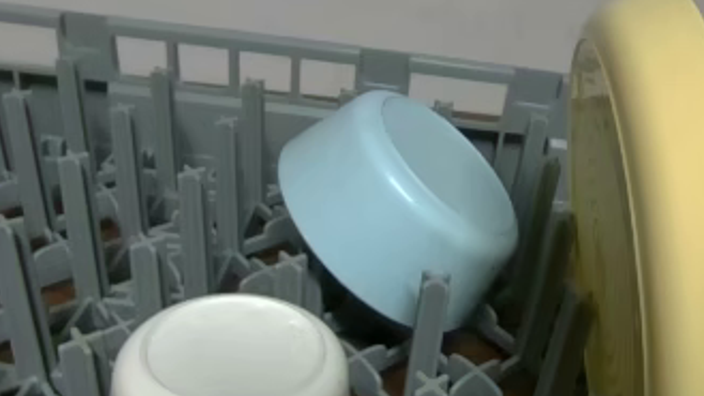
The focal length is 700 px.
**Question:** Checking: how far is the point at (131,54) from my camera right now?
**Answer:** 0.598 metres

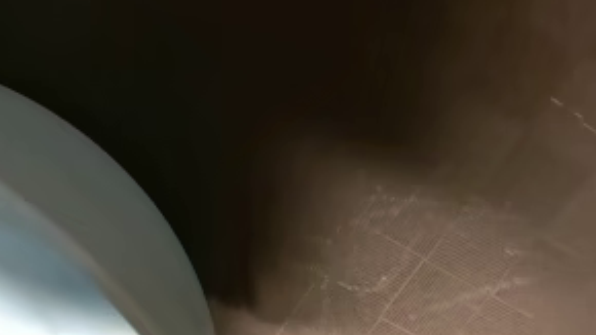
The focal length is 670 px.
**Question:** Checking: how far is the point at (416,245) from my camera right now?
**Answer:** 0.107 metres

